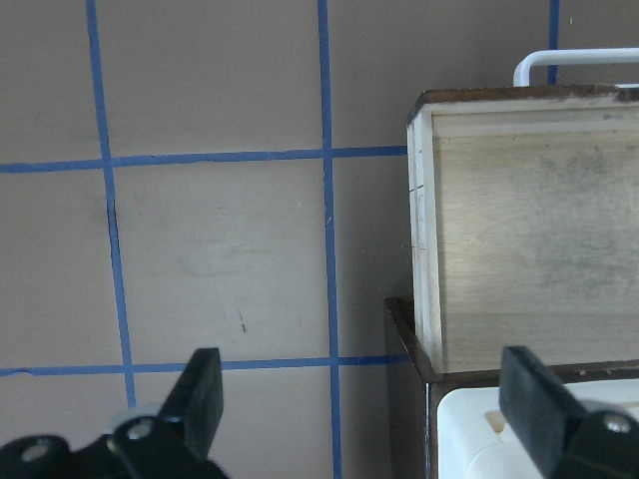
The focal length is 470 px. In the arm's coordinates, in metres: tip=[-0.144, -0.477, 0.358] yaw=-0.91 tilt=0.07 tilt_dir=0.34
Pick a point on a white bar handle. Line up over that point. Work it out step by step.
White bar handle: at (593, 55)
Going straight down, the gripper lands at: (338, 227)
Offset right in the picture ≈ 0.195 m
Offset up in the picture ≈ 0.147 m
Picture right, in the arm's axes = (cos(yaw), sin(yaw)) = (cos(-0.91), sin(-0.91)) = (0.614, -0.790)
Picture up, in the arm's axes = (-sin(yaw), cos(yaw)) = (0.790, 0.614)
Move = offset right × picture right + offset up × picture up = 0.195 × (0.614, -0.790) + 0.147 × (0.790, 0.614) = (0.236, -0.064) m
Target = tip + move = (-0.144, -0.477) + (0.236, -0.064) = (0.092, -0.541) m
Length of the move = √(0.236² + (-0.064)²) = 0.245 m
Lined up before moving (within 0.02 m)? 0.245 ≥ 0.02, so no
